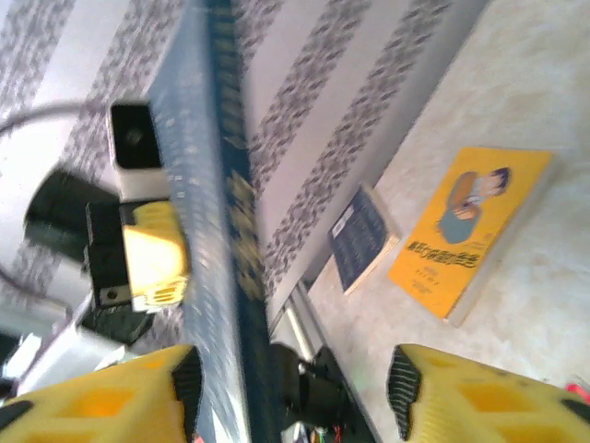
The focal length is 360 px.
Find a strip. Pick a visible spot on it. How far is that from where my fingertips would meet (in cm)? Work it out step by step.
Where the fingertips would meet: pixel (297, 362), depth ≈ 9.3 cm
Strip: pixel (347, 143), depth ≈ 72.3 cm
Ahead = object depth − fingertip depth = 72.3 − 9.3 = 63.0 cm
Right of the fingertips ≈ 10.3 cm
Down from the fingertips ≈ -19.8 cm
Total distance = √(ahead² + right² + down²) = √(63.0² + 10.3² + (-19.8)²) = 66.8 cm
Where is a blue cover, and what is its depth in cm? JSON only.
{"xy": [209, 106], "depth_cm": 8.0}
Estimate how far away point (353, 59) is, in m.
0.67
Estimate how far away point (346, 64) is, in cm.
67.4
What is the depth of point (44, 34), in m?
0.55
